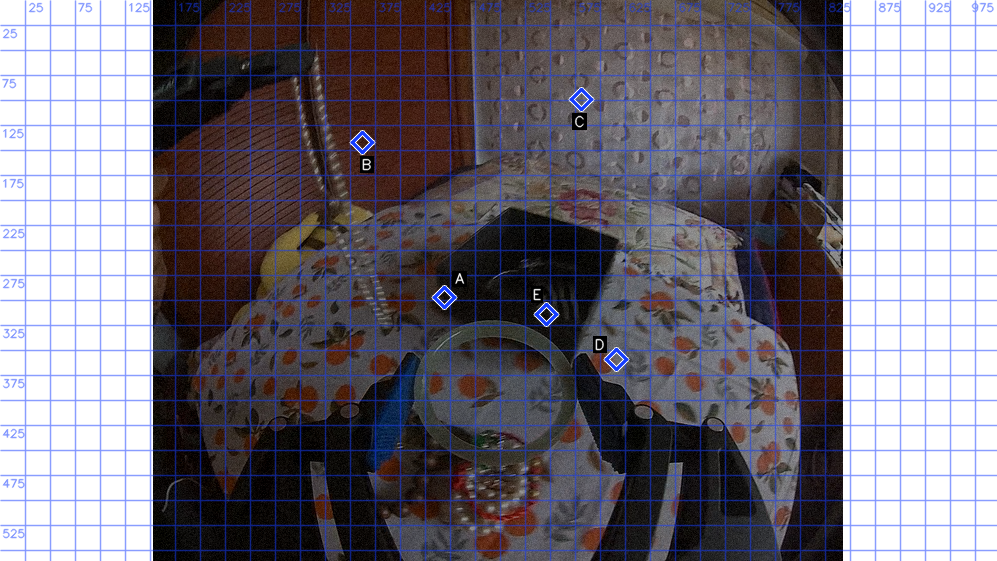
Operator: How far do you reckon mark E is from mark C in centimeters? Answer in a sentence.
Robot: I'd say 200.2cm.
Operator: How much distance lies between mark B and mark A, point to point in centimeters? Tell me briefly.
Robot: Around 87.5cm, point to point.
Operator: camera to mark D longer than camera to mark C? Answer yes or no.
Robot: no
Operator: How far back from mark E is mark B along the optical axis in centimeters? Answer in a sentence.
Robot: Depth difference is 58.8cm.
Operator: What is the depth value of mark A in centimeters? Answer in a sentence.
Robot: The camera is 23.1cm from mark A.
